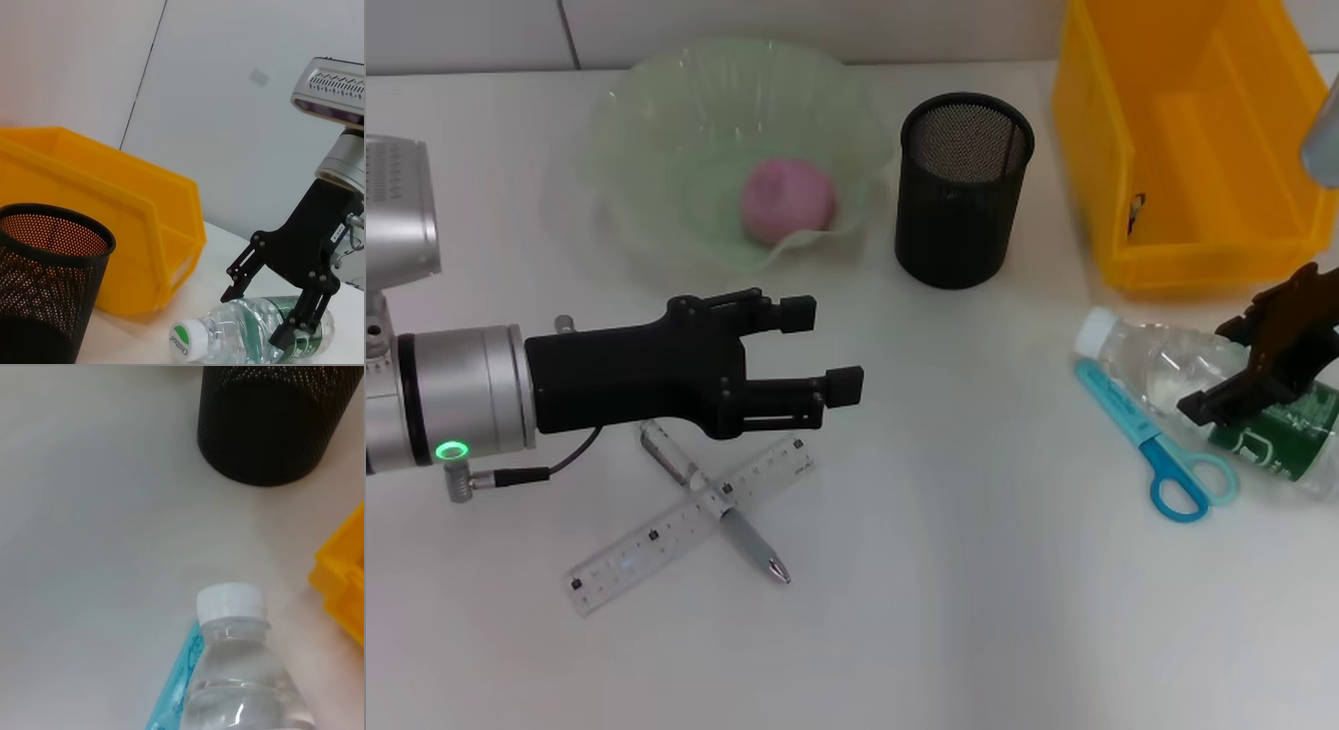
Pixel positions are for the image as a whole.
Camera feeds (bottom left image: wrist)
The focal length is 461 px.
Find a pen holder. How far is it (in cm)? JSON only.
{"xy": [274, 420], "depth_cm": 22.7}
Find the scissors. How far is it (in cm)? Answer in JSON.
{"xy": [178, 678], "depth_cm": 22.6}
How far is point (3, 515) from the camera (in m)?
0.28
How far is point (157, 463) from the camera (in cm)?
28.6
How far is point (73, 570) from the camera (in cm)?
25.8
